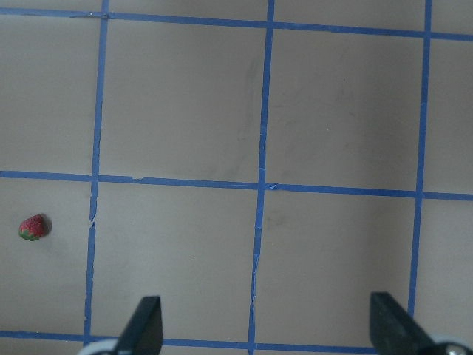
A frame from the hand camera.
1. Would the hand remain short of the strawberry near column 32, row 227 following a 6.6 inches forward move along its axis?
Yep.
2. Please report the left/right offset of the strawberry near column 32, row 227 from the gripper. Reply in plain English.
Taken left-right from the claw, the strawberry near column 32, row 227 is located 0.301 meters left.
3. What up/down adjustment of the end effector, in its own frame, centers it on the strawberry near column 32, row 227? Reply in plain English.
The gripper's vertical error to the strawberry near column 32, row 227, expressed in its own frame, is 0.043 meters down.
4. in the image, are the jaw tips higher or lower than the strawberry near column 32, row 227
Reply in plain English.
In the image, the jaw tips appear lower than the strawberry near column 32, row 227.
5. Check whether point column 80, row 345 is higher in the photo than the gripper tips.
Nope.
